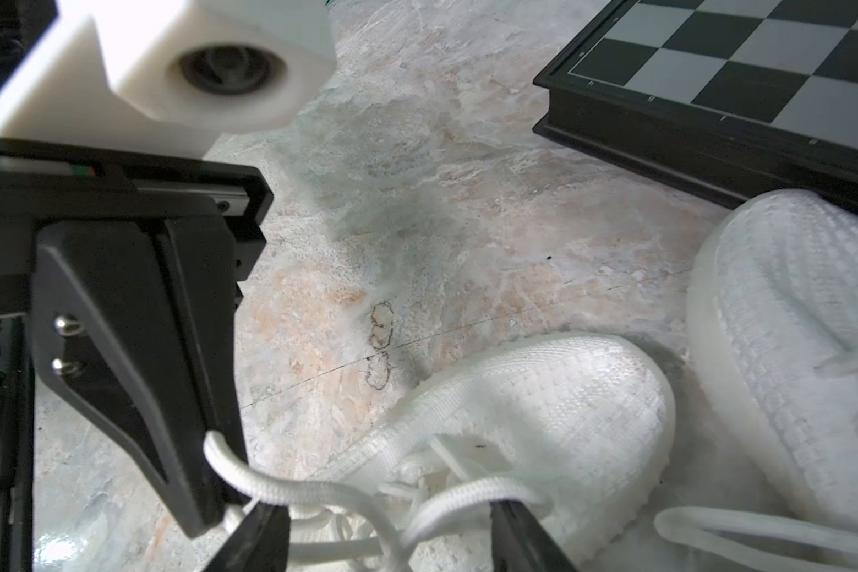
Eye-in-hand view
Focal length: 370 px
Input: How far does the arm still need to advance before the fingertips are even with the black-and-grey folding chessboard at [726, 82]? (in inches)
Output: Something like 6.3 in.
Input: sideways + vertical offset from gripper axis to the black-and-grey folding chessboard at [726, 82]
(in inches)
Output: The sideways and vertical offset from the gripper's axis to the black-and-grey folding chessboard at [726, 82] is 7.1 in to the right and 3.8 in up.
